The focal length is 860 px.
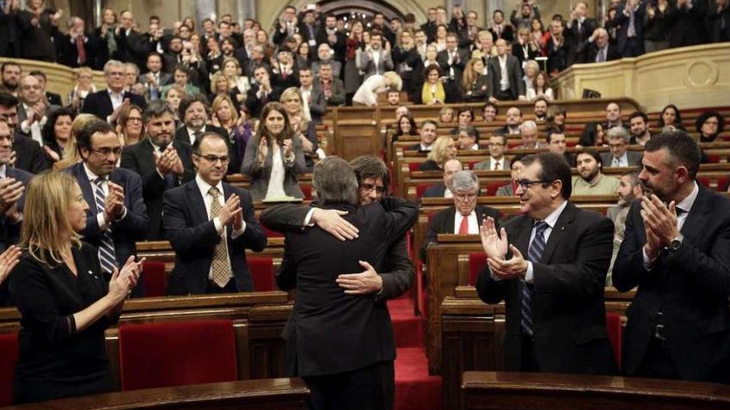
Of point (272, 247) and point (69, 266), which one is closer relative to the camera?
point (69, 266)

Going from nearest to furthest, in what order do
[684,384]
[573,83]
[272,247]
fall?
1. [684,384]
2. [272,247]
3. [573,83]

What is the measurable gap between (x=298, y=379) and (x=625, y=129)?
18.1 feet

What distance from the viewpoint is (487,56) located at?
1118 centimetres

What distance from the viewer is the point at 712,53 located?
1112cm

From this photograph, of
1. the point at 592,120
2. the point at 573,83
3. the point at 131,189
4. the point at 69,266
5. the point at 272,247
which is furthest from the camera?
the point at 573,83

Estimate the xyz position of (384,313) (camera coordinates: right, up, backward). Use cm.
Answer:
(6, -34, -269)

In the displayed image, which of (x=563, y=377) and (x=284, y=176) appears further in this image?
(x=284, y=176)

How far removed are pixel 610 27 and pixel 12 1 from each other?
7839mm

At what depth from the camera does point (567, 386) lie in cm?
214

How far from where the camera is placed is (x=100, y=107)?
6521mm

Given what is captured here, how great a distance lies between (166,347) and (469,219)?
7.97 feet

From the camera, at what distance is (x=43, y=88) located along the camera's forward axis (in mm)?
6834

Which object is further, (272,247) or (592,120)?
(592,120)

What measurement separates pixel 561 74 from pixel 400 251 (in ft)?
34.0

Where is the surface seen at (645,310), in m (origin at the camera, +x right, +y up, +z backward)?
(0.81, -0.31, -2.51)

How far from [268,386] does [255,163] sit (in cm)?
317

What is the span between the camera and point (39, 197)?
249 centimetres

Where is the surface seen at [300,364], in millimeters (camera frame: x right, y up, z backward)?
(-191, -473, -2557)

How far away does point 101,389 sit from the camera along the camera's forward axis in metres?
2.45

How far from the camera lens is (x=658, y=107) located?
1149cm

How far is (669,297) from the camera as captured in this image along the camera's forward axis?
2.48 m

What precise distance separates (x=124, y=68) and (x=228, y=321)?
13.0ft
